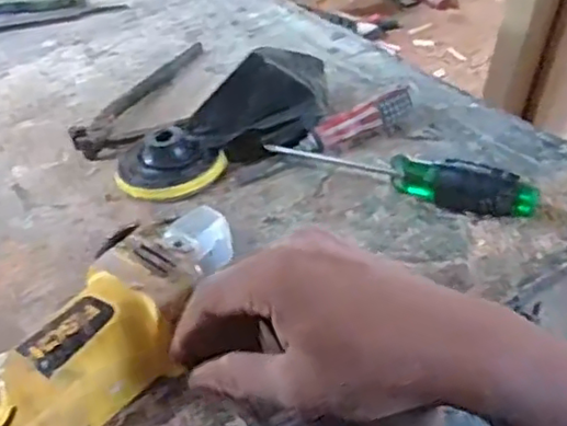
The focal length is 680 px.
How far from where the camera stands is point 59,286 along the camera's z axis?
48.4 cm

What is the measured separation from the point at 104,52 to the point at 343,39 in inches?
11.30

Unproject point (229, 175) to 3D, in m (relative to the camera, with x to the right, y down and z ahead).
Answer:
(-0.044, -0.031, 0.559)

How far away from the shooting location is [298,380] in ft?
1.01

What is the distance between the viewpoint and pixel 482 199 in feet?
1.53

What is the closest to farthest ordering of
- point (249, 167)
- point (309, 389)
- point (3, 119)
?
point (309, 389)
point (249, 167)
point (3, 119)

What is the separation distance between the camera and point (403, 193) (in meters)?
0.51

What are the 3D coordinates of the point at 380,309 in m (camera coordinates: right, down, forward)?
(0.044, 0.044, 0.307)

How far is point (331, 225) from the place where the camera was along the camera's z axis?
0.49 m

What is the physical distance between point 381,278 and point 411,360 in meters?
0.04

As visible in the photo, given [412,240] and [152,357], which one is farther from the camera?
[412,240]

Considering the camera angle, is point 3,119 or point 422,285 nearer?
point 422,285

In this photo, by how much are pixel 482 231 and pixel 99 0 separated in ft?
2.29

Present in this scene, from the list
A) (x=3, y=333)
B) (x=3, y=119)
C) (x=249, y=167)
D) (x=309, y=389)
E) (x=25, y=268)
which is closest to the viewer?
(x=309, y=389)

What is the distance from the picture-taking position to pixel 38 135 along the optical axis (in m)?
0.66

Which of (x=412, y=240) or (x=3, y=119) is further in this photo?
(x=3, y=119)

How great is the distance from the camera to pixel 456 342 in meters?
0.30

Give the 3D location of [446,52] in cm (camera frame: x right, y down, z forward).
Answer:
(59.2, -58.4, 244.9)

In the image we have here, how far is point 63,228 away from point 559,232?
0.37 m

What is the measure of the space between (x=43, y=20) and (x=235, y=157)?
1.587 ft

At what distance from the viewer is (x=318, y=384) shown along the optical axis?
0.993 ft

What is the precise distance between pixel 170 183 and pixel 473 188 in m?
0.24

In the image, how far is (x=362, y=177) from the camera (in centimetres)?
53.5
